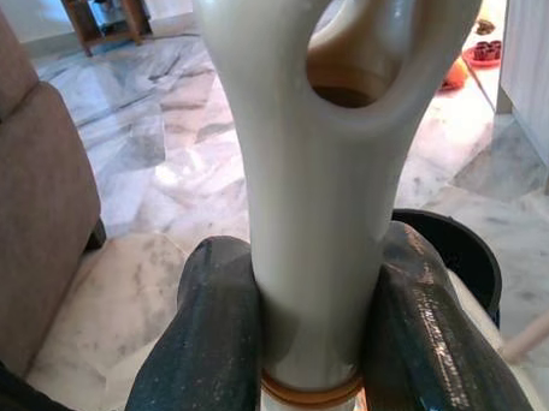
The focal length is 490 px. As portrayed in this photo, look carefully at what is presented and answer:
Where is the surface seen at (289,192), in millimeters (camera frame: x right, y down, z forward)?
(2, -2, 65)

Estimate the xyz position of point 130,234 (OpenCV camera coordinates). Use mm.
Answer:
(-391, 81, 1340)

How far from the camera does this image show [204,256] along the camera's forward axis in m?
0.094

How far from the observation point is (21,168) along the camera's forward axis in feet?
3.123

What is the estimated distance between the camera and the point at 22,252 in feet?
3.038

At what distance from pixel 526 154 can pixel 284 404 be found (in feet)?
4.330

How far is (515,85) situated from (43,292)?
1.198 meters

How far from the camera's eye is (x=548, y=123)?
106.4 cm

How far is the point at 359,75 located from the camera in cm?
6.9

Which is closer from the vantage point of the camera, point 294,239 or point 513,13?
point 294,239

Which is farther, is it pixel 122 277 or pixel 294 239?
pixel 122 277

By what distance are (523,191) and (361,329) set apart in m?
1.195

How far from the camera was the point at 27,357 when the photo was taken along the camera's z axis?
943mm

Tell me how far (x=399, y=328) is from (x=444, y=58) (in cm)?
3.9

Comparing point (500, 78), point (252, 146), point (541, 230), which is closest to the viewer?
point (252, 146)

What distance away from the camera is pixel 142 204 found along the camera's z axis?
1445 mm

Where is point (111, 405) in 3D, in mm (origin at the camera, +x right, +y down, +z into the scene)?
(-313, 385, 924)

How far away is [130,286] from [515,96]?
1.064m

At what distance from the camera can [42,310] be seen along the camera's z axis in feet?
3.260

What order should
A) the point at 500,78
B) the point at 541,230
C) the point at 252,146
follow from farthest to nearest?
the point at 500,78 → the point at 541,230 → the point at 252,146

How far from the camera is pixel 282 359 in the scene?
8.5 cm

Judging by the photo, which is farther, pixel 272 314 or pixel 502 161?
pixel 502 161

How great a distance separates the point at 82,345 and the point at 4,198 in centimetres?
36.5
